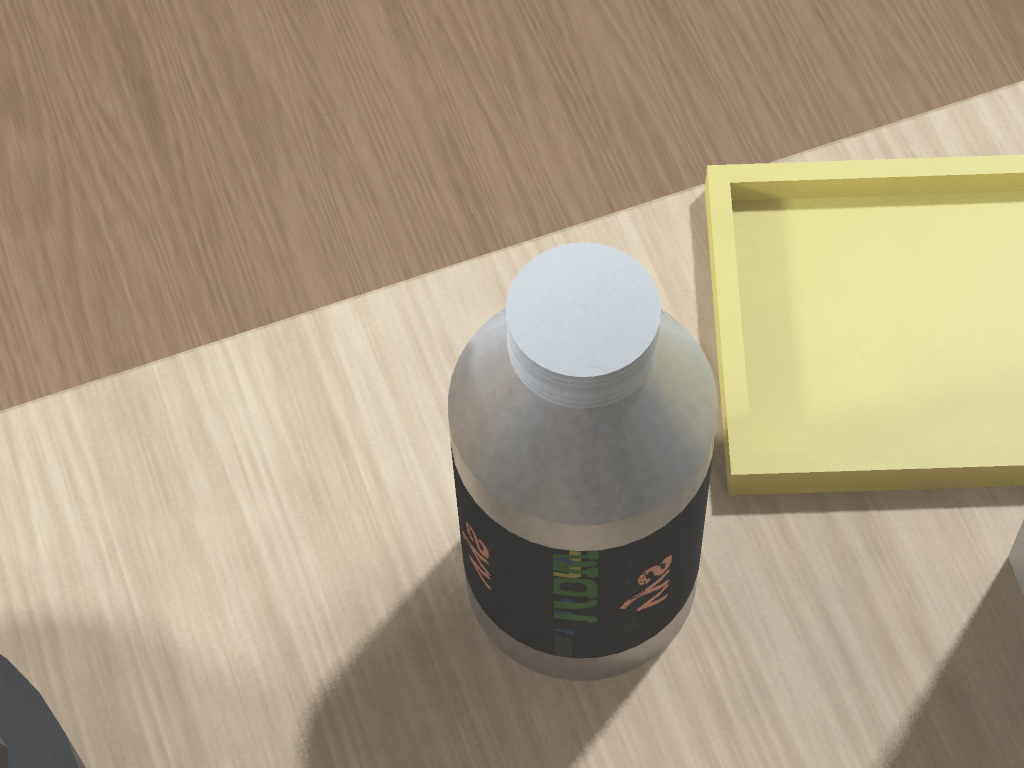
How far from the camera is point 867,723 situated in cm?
53.0

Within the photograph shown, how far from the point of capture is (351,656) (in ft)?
1.775

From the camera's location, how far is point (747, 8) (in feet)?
5.207

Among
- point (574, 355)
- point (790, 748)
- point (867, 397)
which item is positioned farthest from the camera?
point (867, 397)

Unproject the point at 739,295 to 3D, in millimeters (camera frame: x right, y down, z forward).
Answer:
(59, -23, 582)

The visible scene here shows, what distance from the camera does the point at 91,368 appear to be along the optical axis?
1.464m

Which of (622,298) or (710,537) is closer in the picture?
(622,298)

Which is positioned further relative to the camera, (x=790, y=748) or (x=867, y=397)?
(x=867, y=397)

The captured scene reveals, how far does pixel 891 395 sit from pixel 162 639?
0.624ft

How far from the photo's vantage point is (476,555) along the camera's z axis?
0.503 m

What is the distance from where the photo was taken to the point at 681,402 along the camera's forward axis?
1.499ft

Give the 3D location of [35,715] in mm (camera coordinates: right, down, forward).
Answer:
(-105, 73, 500)

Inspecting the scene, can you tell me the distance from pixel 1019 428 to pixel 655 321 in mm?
162

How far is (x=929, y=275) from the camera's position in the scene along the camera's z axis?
58.3cm

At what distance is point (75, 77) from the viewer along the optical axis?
157.3cm

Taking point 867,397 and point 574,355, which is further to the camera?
point 867,397

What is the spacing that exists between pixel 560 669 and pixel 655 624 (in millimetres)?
27

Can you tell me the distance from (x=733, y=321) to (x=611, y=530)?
0.121 meters

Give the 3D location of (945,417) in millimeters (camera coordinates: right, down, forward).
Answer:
(108, 8, 564)

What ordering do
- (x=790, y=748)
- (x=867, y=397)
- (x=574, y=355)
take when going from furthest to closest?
1. (x=867, y=397)
2. (x=790, y=748)
3. (x=574, y=355)

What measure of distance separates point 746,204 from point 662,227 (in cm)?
2.3

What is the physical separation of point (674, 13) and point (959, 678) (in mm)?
1102

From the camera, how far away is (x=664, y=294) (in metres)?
0.586
